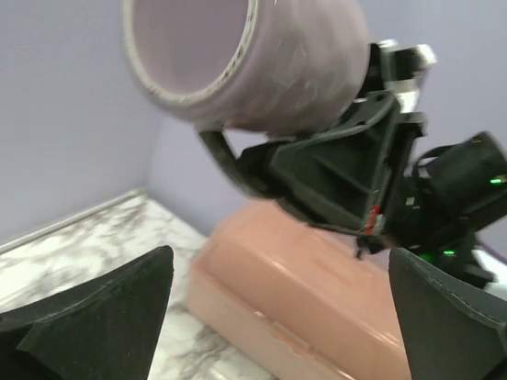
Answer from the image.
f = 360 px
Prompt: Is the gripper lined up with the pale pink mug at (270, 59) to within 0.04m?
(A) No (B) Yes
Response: A

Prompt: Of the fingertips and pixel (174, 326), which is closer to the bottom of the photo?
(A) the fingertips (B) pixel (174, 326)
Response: B

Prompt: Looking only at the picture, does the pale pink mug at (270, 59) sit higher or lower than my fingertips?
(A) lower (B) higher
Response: B

